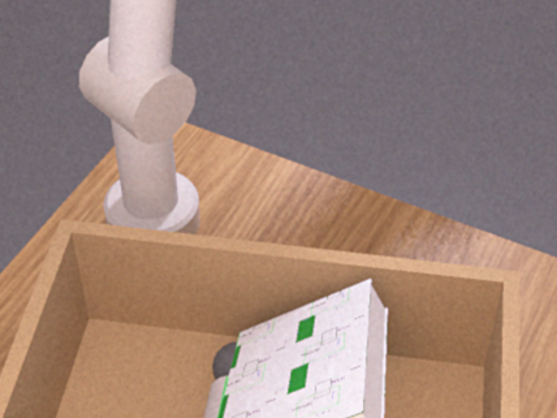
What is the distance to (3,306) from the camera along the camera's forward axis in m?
1.03

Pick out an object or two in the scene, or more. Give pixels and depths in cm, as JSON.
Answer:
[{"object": "book", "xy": [302, 393], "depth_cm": 78.6}]

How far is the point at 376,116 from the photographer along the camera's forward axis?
2324 mm

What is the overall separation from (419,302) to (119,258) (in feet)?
0.83

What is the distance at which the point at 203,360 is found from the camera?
983mm

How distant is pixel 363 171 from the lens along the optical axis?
2.22 metres

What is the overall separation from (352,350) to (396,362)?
187mm

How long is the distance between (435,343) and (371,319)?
0.454ft

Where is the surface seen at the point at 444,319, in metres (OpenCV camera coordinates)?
(0.139, 0.093, 0.937)

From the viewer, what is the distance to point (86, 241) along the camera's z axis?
36.74 inches

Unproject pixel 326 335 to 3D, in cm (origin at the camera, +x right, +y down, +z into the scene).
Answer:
(3.6, 9.5, 84.3)

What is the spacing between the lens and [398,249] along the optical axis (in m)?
1.07

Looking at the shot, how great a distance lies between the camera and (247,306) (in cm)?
96.5

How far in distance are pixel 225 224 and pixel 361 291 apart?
25.2 centimetres

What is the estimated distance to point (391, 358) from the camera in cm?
98.3
